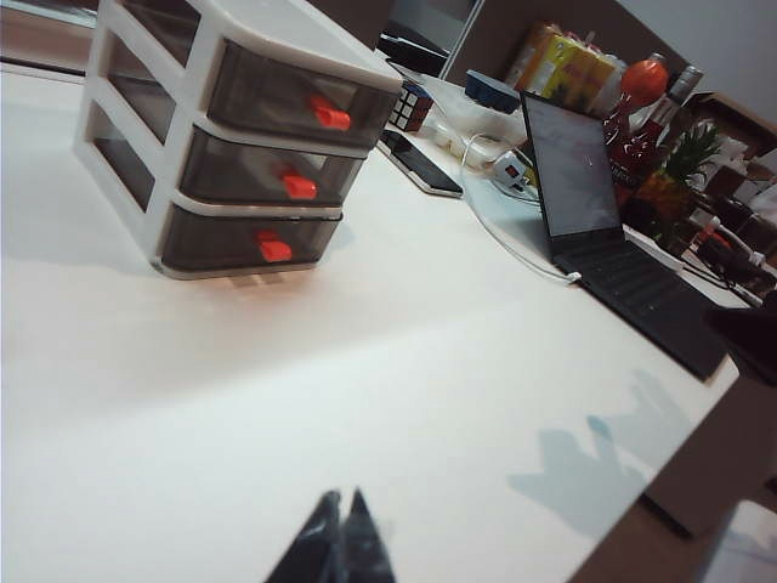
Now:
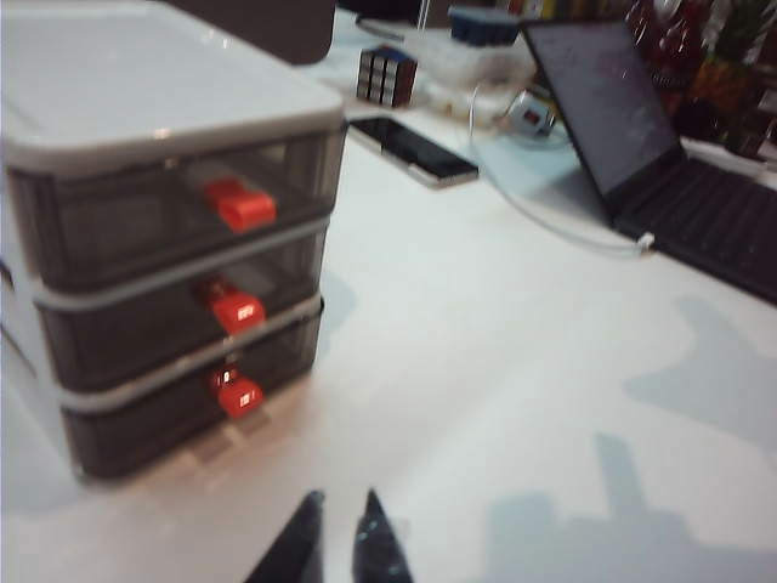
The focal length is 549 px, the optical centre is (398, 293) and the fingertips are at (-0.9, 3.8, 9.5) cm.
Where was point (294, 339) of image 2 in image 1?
[312, 236]
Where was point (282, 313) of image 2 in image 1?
[316, 208]
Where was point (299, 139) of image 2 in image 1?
[368, 89]
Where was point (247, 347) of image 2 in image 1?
[290, 219]
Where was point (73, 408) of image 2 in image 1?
[178, 205]
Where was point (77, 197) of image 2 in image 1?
[248, 64]
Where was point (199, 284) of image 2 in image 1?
[278, 163]
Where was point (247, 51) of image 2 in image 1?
[343, 33]
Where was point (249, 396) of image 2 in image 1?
[284, 251]
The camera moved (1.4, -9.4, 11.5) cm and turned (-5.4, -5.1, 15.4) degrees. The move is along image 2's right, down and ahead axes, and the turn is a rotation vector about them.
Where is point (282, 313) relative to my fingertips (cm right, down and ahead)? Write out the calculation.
Same point in image 1: (316, 208)
Lens distortion: small
Corrected for the turn = (316, 208) rotated by (5.4, 5.1, -15.4) degrees = (337, 175)
Shift in y = 175 - 313 = -138 px
Pixels from centre = 175 - 293 = -118 px
Depth = (focal length * move down - pixels from centre * move ahead) / shift = (549 * (-9.4) - (-118) * 11.5) / (-138) = (-5160.6 - (-1357)) / (-138) = -3803.6 / (-138) = 27.6 cm
Right of the camera = (x - centre x) * depth / focal length = (282 - 398) * 27.6 / 549 = -5.8 cm
Down from the camera = (y - centre y) * depth / focal length = (313 - 293) * 27.6 / 549 = 1.0 cm
From the fingertips = (right, down, depth) - fingertips = (-5.8, 1.0, 27.6) - (-0.9, 3.8, 9.5) = (-4.9, -2.8, 18.1) cm
Between the fingers? no
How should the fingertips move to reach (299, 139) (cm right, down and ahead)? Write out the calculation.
Same point in image 1: (368, 89)
Lens distortion: small
Corrected for the turn = (368, 89) rotated by (5.4, 5.1, -15.4) degrees = (354, 39)
Shift in y = 39 - 139 = -100 px
Pixels from centre = 39 - 293 = -254 px
Depth = (focal length * move down - pixels from centre * move ahead) / shift = (549 * (-9.4) - (-254) * 11.5) / (-100) = (-5160.6 - (-2921)) / (-100) = -2239.6 / (-100) = 22.4 cm
Right of the camera = (x - centre x) * depth / focal length = (299 - 398) * 22.4 / 549 = -4.0 cm
Down from the camera = (y - centre y) * depth / focal length = (139 - 293) * 22.4 / 549 = -6.3 cm
From the fingertips = (right, down, depth) - fingertips = (-4.0, -6.3, 22.4) - (-0.9, 3.8, 9.5) = (-3.1, -10.1, 12.9) cm
Between the fingers? no
